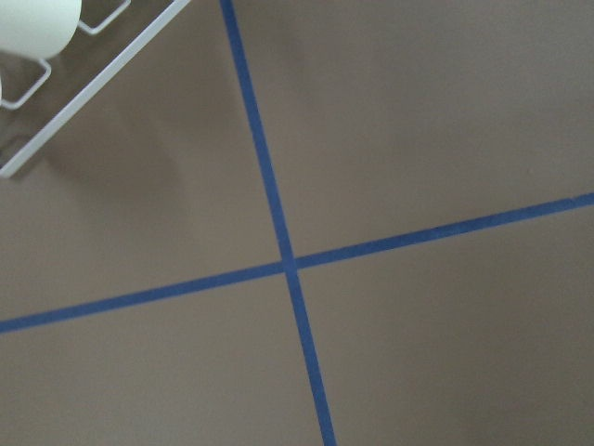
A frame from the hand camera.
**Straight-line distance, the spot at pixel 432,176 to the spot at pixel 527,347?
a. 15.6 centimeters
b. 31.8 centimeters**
a.

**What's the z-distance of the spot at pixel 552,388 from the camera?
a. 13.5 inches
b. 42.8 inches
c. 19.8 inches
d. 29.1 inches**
a.

